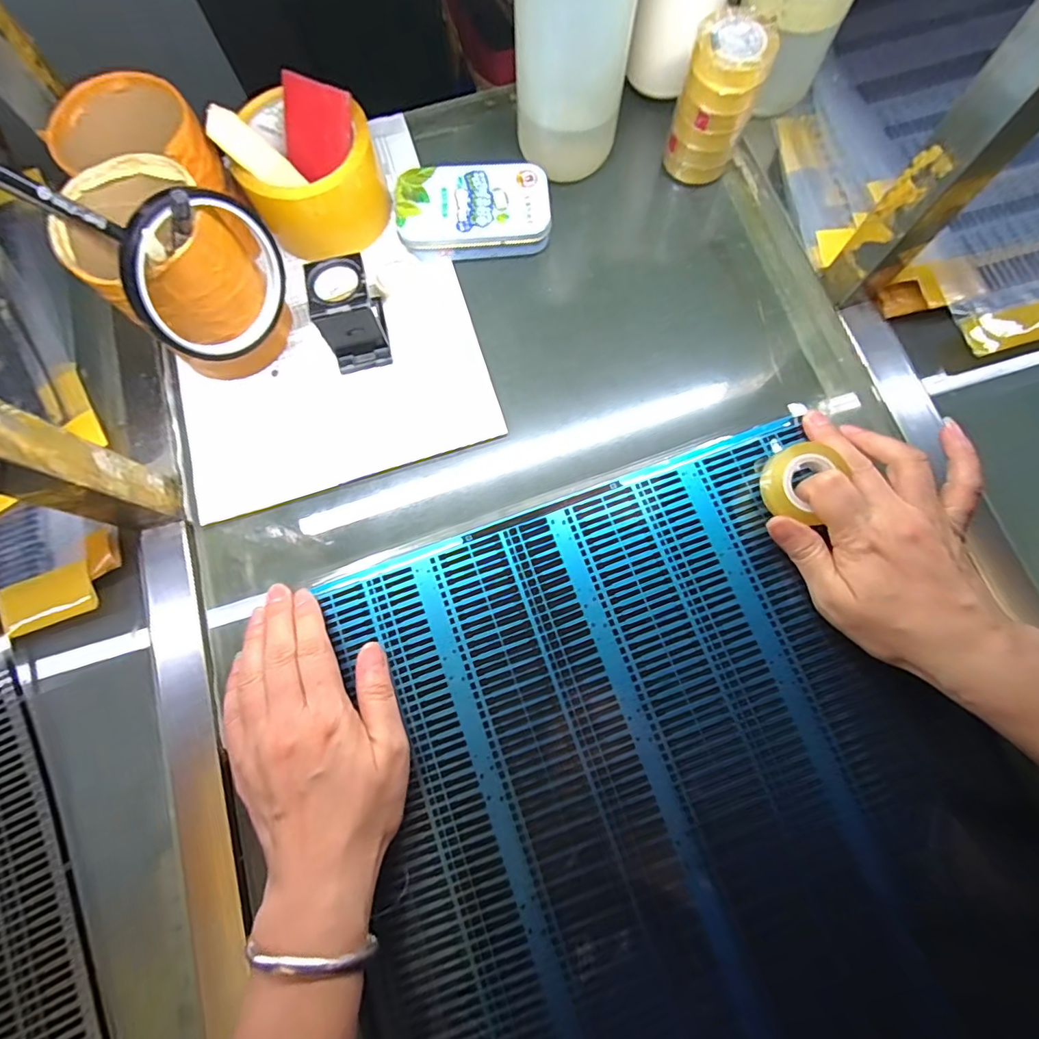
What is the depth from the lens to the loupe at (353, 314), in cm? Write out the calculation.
Edge pixels: (335, 259), (358, 371)
True span across the line of sight ≈ 7.7 cm
Span in the image = √((358 - 335)² + (371 - 259)²) = 114 px
Focal length ≈ 490 px
Distance = focal length × true span / span in the image = 490 × 7.7 / 114 = 33.1 cm
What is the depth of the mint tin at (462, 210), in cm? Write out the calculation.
Edge pixels: (394, 215), (551, 207)
True span across the line of sight ≈ 11.5 cm
Span in the image = √((551 - 394)² + (215 - 207)²) = 157 px
Distance = focal length × true span / span in the image = 490 × 11.5 / 157 = 35.9 cm
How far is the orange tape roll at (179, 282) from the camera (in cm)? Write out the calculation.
Edge pixels: (71, 178), (286, 348)
True span across the line of sight ≈ 17.2 cm
Span in the image = √((286 - 71)² + (348 - 178)²) = 274 px
Distance = focal length × true span / span in the image = 490 × 17.2 / 274 = 30.8 cm
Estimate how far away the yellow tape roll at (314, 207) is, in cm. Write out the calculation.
Edge pixels: (282, 87), (282, 246)
True span across the line of sight ≈ 11.1 cm
Span in the image = 246 - 87 = 159 px
Distance = focal length × true span / span in the image = 490 × 11.1 / 159 = 34.2 cm
